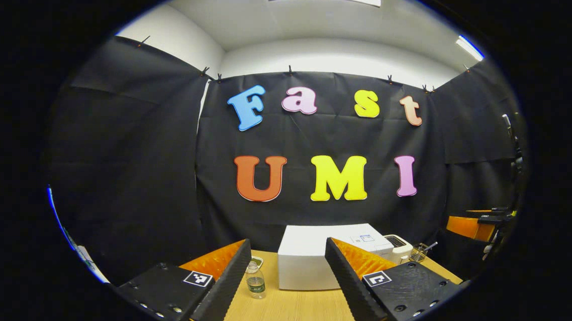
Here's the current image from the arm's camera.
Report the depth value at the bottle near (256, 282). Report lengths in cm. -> The bottle near (256, 282) sits about 34.8 cm away.
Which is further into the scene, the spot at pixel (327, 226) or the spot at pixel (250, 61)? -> The spot at pixel (250, 61) is further away.
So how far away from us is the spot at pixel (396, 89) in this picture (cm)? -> Maybe 95.1 cm.
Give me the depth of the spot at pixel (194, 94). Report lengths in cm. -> Maybe 86.8 cm.
